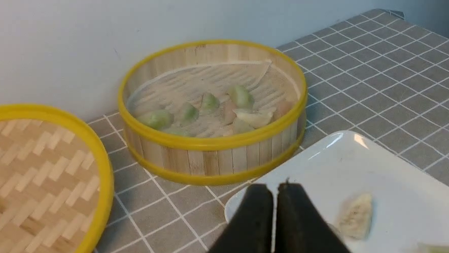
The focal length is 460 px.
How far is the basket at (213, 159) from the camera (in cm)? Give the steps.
Actual size ≈ 23.6 cm
Opposite edges: (119, 112), (305, 112)
Apparent size = 305 − 119 = 186 px
Distance = focal length × actual size ÷ apparent size = 460 × 23.6 ÷ 186 = 58.4 cm
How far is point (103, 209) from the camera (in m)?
0.483
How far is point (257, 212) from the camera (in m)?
0.097
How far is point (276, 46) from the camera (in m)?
0.867
